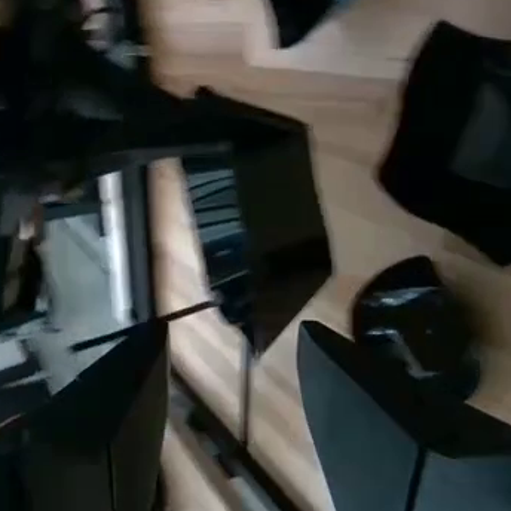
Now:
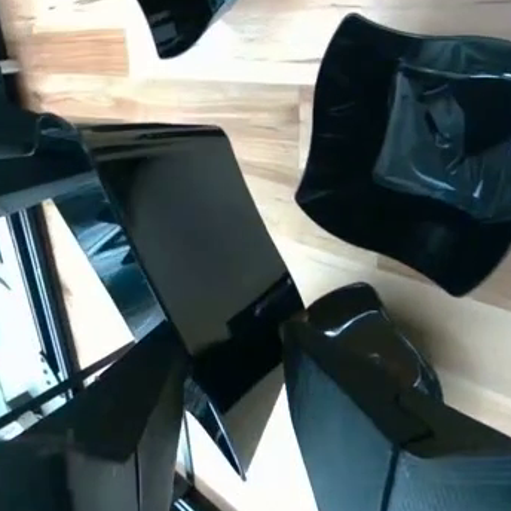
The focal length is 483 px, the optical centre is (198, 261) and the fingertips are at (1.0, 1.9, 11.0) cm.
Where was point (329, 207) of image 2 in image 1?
[406, 186]
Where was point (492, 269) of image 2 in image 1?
out of view
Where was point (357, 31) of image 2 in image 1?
[444, 35]
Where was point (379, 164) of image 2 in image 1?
[455, 151]
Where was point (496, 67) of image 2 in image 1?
out of view
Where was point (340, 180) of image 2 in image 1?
[418, 164]
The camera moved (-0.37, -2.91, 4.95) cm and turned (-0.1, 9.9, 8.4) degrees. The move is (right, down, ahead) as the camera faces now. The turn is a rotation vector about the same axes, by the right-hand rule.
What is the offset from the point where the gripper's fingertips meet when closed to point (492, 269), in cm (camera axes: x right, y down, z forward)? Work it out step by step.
Match in image 1: out of view, so can't triangulate
Depth ≈ 17.1 cm
Right of the camera = (x - centre x) * depth / focal length = (492 - 198) * 17.1 / 483 = 10.4 cm
Down from the camera = (y - centre y) * depth / focal length = (269 - 261) * 17.1 / 483 = 0.3 cm
From the fingertips = (right, down, depth) - fingertips = (10.4, 0.3, 17.1) - (1.0, 1.9, 11.0) = (9.4, -1.6, 6.1) cm
If I closed now, would that point be between the fingertips? no
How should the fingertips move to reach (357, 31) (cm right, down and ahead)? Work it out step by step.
Match in image 1: (444, 35)
Lens distortion: small
Without the rotation = (444, 35) rotated by (0.1, -9.9, -8.4) degrees = (314, 23)
Disparity in x = 314 - 357 = -43 px
Pixels from centre = 314 - 198 = 116 px
Depth = (focal length * move right - pixels from centre * move ahead) / disparity = (483 * (-0.37) - 116 * 4.95) / (-43) = (-178.71 - 574.2) / (-43) = -752.91 / (-43) = 17.5 cm
Right of the camera = (x - centre x) * depth / focal length = (357 - 198) * 17.5 / 483 = 5.8 cm
Down from the camera = (y - centre y) * depth / focal length = (31 - 261) * 17.5 / 483 = -8.3 cm
From the fingertips = (right, down, depth) - fingertips = (5.8, -8.3, 17.5) - (1.0, 1.9, 11.0) = (4.8, -10.2, 6.5) cm
If I closed now, would that point be between the fingertips? no
